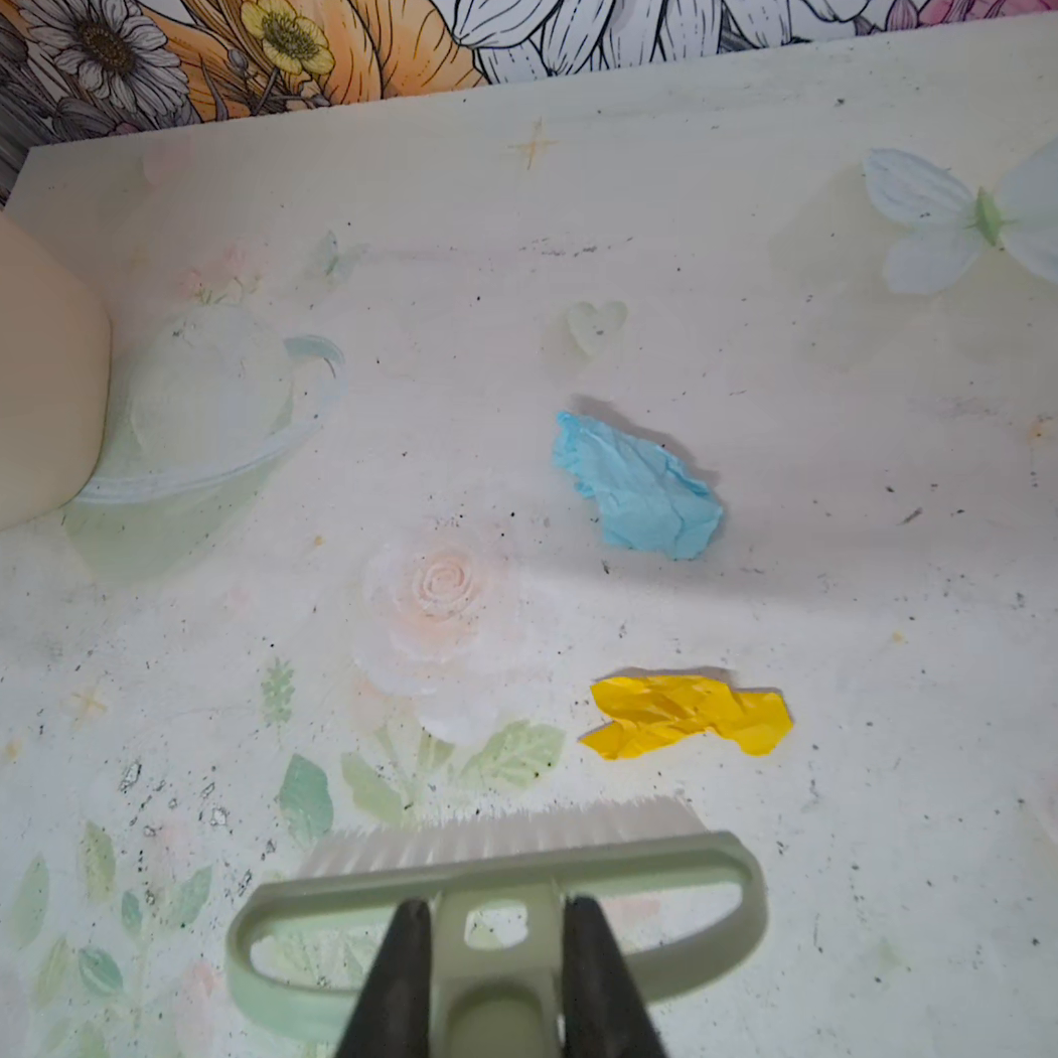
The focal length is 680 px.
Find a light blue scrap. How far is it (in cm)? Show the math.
Pixel: (661, 513)
Edge pixels: (554, 461), (716, 528)
Apparent size = √((716 - 554)² + (528 - 461)²) = 175 px
True size ≈ 8.5 cm
Depth = focal length · true size / apparent size = 680 · 8.5 / 175 = 33.0 cm
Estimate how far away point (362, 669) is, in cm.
36.4
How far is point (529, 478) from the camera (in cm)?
36.3
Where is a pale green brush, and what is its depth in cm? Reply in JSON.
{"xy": [527, 862], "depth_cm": 10.0}
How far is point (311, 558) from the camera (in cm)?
39.5
